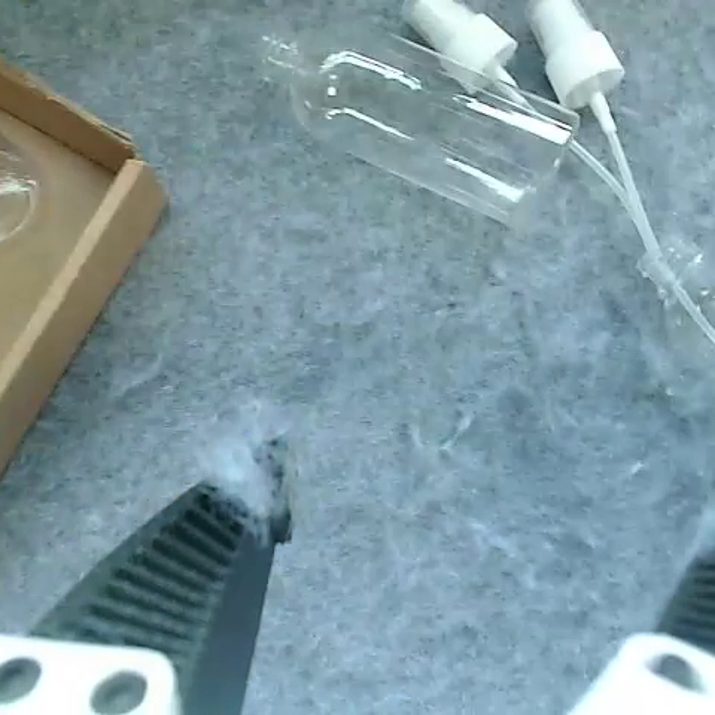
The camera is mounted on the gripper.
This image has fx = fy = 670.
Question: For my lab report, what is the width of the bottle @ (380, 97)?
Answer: The bottle @ (380, 97): about 4.9 cm.

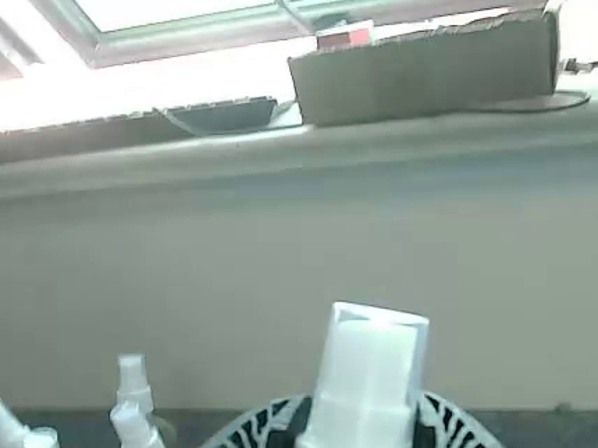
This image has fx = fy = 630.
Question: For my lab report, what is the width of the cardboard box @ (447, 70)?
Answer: The cardboard box @ (447, 70): about 5.1 cm.

